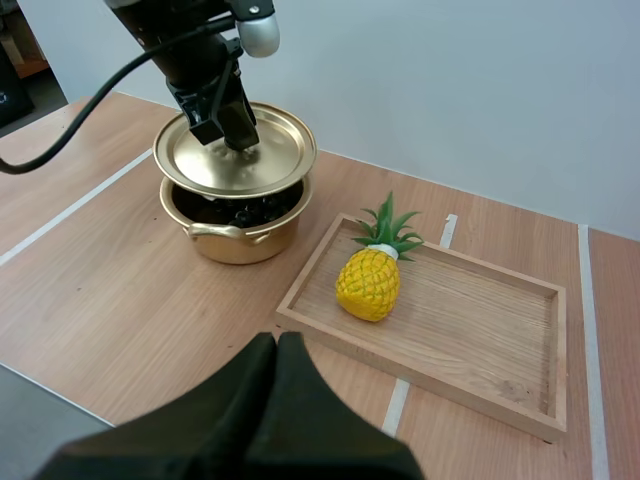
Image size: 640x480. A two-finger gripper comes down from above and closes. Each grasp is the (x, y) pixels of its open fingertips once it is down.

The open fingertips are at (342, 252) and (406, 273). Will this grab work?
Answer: Yes

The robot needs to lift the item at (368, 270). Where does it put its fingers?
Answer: [[340, 253], [408, 282]]

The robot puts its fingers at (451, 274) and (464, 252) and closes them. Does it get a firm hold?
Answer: Yes

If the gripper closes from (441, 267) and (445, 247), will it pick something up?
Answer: Yes

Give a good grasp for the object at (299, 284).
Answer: [[400, 384], [410, 354]]

